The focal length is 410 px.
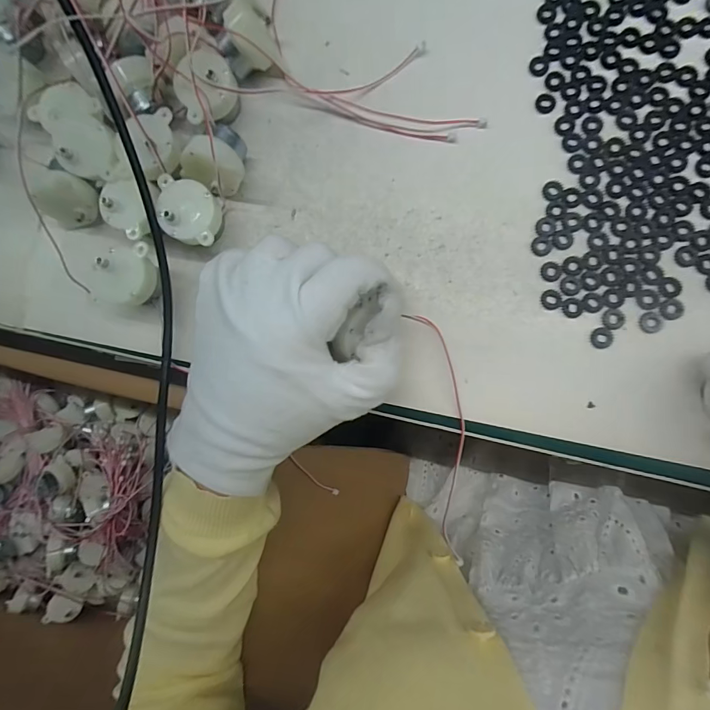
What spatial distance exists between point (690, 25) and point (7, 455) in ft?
2.115

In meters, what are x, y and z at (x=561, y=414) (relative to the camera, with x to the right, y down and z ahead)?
(0.107, 0.031, 0.214)

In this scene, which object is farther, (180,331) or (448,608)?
(180,331)

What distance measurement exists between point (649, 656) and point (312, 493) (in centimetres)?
21.7

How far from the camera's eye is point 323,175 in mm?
238

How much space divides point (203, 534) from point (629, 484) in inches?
11.03

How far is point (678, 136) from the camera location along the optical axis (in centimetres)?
21.1

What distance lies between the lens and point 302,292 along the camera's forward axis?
7.02 inches

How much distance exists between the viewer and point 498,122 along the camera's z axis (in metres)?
0.224

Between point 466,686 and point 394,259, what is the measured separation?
0.202 m

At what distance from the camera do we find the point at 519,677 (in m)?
0.174

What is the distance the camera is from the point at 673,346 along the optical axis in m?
0.204

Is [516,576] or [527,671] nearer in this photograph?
[527,671]

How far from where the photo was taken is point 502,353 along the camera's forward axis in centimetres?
21.9

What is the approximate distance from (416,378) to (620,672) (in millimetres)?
148

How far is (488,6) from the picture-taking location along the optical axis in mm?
228

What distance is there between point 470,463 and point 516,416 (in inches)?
5.40

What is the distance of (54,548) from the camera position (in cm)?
40.4

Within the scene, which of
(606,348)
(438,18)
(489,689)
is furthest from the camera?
(438,18)

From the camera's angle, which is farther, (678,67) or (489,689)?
(678,67)

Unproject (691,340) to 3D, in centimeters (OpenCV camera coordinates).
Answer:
(16.6, -0.7, 20.3)

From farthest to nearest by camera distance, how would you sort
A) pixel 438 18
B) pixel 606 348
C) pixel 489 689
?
pixel 438 18
pixel 606 348
pixel 489 689

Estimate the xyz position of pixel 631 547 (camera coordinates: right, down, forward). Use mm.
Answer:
(150, 104, 223)
